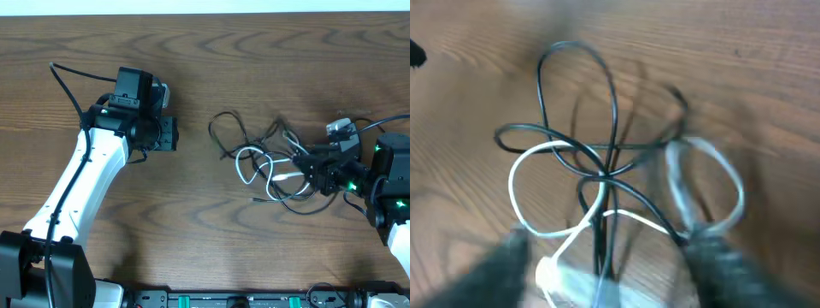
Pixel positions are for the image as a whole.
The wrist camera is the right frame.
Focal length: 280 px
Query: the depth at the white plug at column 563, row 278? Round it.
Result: 23 cm
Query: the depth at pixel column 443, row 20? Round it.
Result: 60 cm
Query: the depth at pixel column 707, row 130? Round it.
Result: 25 cm
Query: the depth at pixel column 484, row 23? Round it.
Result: 51 cm
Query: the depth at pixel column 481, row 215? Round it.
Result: 30 cm
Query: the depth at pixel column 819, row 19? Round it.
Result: 26 cm
